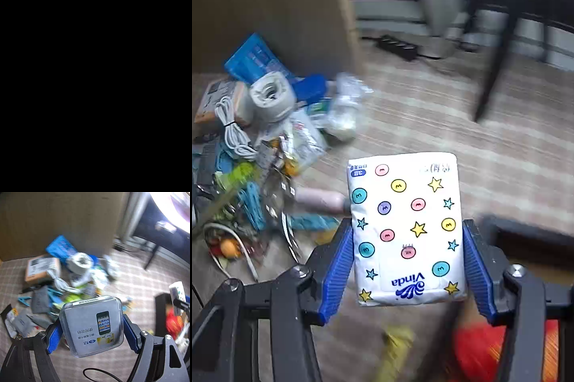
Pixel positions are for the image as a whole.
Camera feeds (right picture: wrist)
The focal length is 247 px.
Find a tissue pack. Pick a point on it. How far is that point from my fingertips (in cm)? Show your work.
Where the fingertips would meet: pixel (407, 227), depth ≈ 12.9 cm
Tissue pack: pixel (407, 229), depth ≈ 10.8 cm
Ahead = object depth - fingertip depth = 10.8 - 12.9 = -2.1 cm
Right of the fingertips ≈ 0.0 cm
Down from the fingertips ≈ -0.5 cm
Straight-line distance = sqrt(ahead^2 + right^2 + down^2) = sqrt((-2.1)^2 + 0.0^2 + (-0.5)^2) = 2.2 cm
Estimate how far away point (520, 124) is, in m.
0.242
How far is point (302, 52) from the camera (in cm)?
28.4
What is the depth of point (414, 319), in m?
0.186
